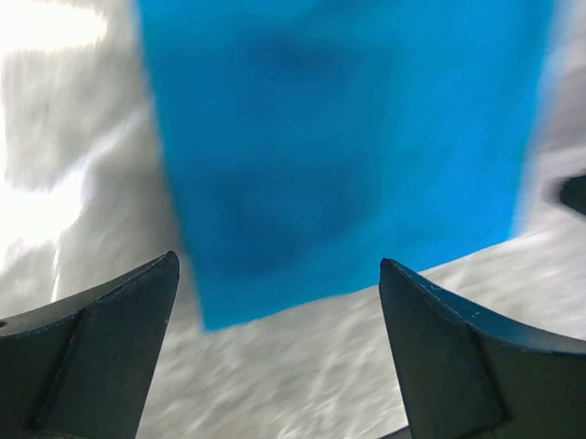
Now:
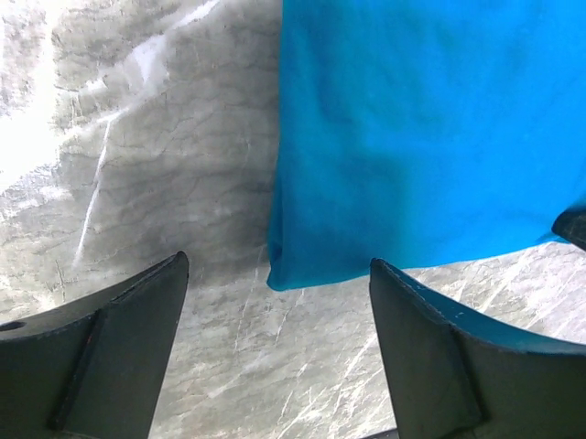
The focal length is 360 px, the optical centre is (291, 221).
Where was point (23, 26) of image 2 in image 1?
out of view
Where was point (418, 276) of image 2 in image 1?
[358, 299]
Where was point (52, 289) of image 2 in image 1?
hidden
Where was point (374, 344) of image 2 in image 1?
[334, 364]
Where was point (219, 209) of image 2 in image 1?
hidden
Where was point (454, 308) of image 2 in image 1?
on the gripper
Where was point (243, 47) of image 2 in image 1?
[150, 155]
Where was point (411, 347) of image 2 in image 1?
on the gripper
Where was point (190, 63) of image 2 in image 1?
[111, 175]
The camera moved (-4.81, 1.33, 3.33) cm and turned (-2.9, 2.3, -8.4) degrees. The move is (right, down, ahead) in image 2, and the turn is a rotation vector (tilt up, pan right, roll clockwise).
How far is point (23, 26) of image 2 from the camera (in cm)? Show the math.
Match in image 1: out of view, so can't triangulate
Estimated depth ~ 10.2 cm
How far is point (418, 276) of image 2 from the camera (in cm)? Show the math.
Match in image 1: (358, 299)
Lens distortion: small
Corrected for the turn = (358, 299) rotated by (2.9, -2.3, 8.4) degrees = (332, 287)
Disparity in x = 332 - 418 = -86 px
Pixels from centre = 332 - 291 = 41 px
Depth = (focal length * move right - pixels from centre * move ahead) / disparity = (360 * (-4.81) - 41 * 3.33) / (-86) = (-1731.6 - 136.53) / (-86) = -1868.13 / (-86) = 21.7 cm
